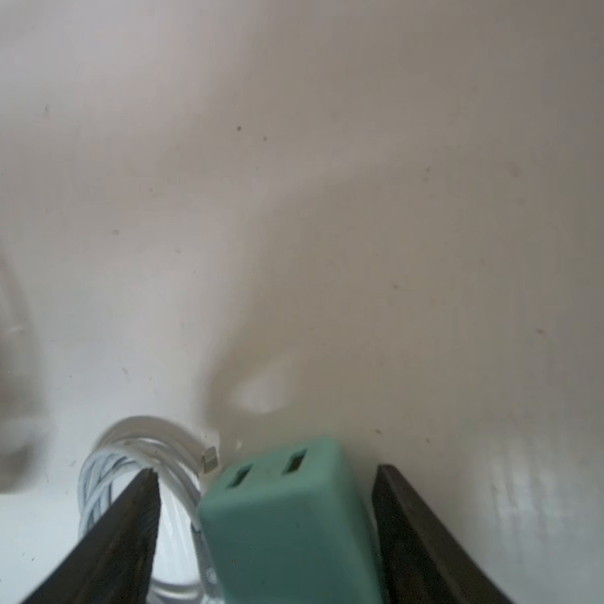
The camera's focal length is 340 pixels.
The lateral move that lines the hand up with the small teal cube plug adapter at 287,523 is 6 mm right.
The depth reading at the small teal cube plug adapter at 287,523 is 75 mm.
